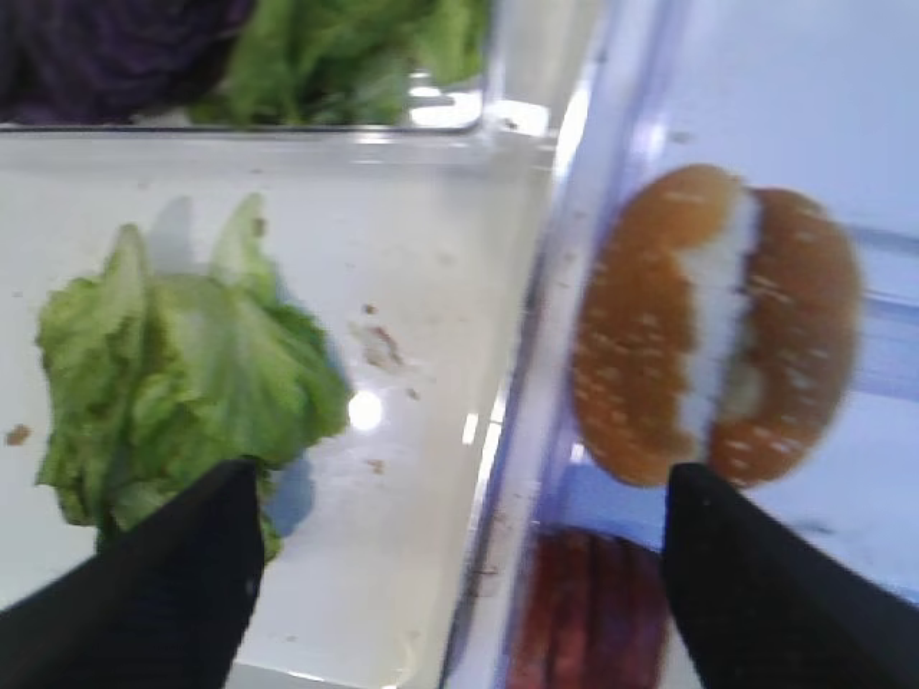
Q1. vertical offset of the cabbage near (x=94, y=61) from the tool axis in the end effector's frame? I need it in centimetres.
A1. The up/down move of the end effector in its own frame that lines it up with the cabbage near (x=94, y=61) is 6.9 cm up.

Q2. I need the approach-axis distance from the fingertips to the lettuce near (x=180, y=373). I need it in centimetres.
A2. 12.1 cm forward.

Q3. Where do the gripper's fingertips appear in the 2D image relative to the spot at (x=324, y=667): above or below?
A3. The gripper's fingertips appear above the spot at (x=324, y=667) in the 2D image.

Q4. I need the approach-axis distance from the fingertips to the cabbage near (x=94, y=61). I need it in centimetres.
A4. 14.9 cm forward.

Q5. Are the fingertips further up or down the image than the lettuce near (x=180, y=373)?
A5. The fingertips are further down in the image.

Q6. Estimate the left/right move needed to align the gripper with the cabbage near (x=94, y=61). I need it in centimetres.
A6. Just about 12.0 cm to the left.

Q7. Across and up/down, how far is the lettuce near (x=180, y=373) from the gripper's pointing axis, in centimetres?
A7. Shift 9.7 cm to the left and 3.1 cm down.

